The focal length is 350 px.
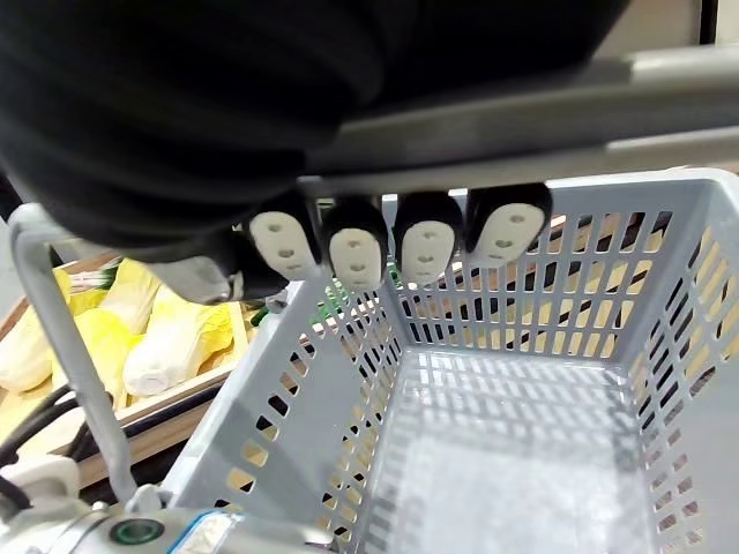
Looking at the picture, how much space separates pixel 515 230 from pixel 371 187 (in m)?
0.033

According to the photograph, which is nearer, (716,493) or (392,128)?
(392,128)

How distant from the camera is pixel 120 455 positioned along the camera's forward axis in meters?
0.136

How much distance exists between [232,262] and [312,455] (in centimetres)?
19.3

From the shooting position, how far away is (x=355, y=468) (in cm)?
28.8

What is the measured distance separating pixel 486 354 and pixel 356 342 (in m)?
0.152

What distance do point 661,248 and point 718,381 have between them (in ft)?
0.299

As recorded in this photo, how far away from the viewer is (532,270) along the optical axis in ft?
0.929

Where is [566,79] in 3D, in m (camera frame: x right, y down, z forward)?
(0.033, -0.034, 0.055)

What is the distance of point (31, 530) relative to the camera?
0.304 feet

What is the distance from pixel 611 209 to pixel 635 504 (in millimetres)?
227

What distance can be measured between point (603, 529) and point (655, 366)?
132 mm

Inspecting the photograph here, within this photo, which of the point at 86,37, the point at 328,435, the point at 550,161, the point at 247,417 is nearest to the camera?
the point at 86,37

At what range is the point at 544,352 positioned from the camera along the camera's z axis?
33.0 centimetres

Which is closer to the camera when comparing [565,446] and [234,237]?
[234,237]

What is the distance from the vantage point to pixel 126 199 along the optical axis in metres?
0.057

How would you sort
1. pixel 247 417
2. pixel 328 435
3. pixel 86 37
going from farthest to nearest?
pixel 328 435 → pixel 247 417 → pixel 86 37

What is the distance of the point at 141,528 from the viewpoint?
9.7 cm

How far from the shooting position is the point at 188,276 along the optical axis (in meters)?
0.085

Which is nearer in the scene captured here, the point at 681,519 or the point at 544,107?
the point at 544,107

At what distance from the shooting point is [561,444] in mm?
280

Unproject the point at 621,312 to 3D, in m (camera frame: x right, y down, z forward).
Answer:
(0.208, 0.018, 0.275)

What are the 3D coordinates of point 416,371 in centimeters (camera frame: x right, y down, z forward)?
(6.0, 8.6, 36.7)
